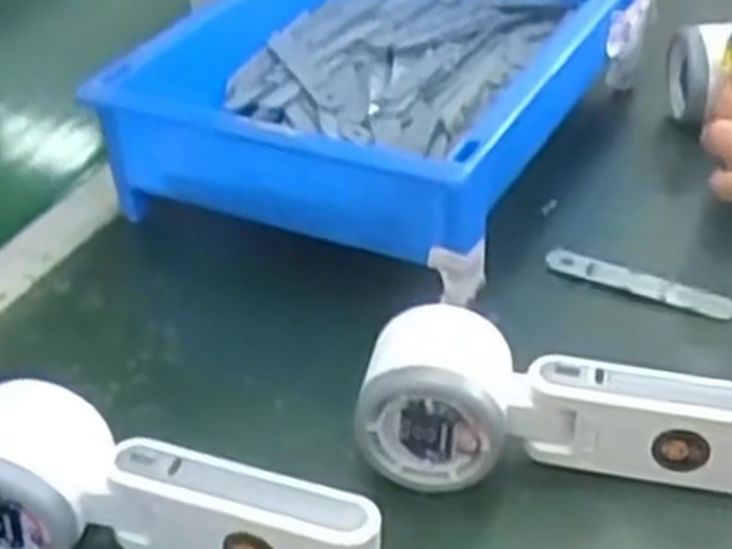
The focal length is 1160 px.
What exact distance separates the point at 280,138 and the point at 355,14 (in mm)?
228

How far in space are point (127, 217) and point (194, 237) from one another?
0.038m

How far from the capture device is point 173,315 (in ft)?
1.886

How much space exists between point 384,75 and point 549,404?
0.955 ft

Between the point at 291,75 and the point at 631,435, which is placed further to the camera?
the point at 291,75

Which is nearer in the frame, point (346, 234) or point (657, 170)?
point (346, 234)

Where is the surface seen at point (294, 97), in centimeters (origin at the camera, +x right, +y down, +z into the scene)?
(-4.0, -9.9, 64.9)

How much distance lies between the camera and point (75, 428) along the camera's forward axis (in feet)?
1.438

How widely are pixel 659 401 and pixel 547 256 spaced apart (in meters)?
0.157

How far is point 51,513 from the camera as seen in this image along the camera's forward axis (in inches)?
16.36

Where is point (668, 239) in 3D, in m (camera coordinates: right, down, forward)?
(0.158, -0.018, 0.600)

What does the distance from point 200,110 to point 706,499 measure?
0.286 meters

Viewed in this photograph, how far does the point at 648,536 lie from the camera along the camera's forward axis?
0.445 meters

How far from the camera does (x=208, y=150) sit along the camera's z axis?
22.09 inches

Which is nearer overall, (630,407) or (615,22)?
(630,407)

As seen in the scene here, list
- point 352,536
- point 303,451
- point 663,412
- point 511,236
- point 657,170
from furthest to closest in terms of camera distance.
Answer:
point 657,170 → point 511,236 → point 303,451 → point 663,412 → point 352,536

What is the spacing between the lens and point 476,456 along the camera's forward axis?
453mm

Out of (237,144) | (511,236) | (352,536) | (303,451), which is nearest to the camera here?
(352,536)

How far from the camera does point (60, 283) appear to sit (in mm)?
592

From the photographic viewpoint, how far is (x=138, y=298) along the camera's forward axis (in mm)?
587

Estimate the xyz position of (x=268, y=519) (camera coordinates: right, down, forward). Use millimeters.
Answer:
(-34, 85, 407)

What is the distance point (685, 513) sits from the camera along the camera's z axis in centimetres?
45.1
